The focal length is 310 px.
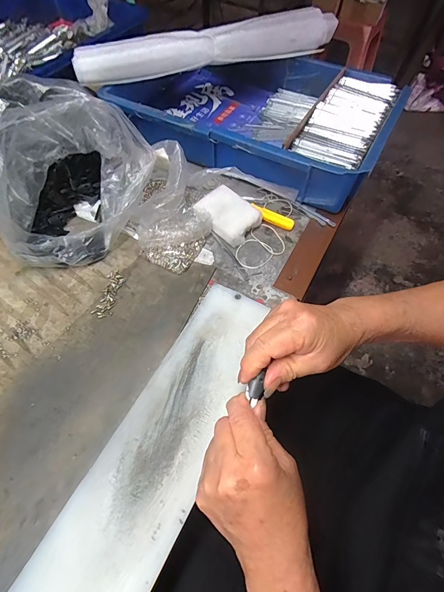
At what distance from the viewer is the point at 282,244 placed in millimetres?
427

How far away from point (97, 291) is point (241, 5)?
2.03 meters

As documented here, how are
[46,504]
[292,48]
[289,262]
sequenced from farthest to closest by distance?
[292,48] → [289,262] → [46,504]

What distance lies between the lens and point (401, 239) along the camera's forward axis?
1.24 metres

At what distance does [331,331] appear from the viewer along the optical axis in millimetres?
251

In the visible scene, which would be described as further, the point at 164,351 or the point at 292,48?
the point at 292,48

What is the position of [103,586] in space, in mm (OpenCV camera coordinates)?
(-89, 219, 238)

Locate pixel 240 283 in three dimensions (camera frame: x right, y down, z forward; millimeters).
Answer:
(23, -16, 395)

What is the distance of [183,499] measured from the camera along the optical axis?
26.7cm

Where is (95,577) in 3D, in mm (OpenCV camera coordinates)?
(-96, 214, 240)

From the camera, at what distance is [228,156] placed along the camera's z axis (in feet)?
1.50

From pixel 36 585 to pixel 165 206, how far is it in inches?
15.43

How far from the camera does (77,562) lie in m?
0.24

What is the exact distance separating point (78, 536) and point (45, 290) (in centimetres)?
26.0

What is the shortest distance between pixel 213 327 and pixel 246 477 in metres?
0.17

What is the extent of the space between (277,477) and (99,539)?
0.522 feet

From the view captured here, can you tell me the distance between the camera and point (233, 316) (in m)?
0.36

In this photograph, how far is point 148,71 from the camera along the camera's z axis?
0.48 meters

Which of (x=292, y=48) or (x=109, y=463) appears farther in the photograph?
(x=292, y=48)

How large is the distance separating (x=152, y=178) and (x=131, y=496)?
16.67 inches

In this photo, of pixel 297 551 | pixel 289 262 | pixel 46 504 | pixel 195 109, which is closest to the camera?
pixel 297 551

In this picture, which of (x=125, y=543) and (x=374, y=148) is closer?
(x=125, y=543)

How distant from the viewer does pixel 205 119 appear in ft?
1.90
